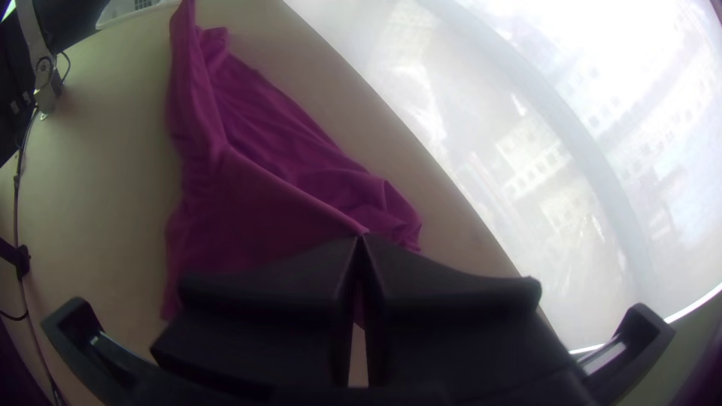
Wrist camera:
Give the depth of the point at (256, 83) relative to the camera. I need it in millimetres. Around 391 millimetres.
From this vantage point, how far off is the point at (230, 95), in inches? The point at (230, 95) sits about 14.1 inches away.
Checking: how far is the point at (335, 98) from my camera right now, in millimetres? 447 millimetres or so.
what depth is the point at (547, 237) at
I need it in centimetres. The depth is 50.0 centimetres.
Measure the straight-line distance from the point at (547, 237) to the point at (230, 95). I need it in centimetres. I'd say 73.3 centimetres.
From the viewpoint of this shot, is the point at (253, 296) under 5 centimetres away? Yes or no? yes
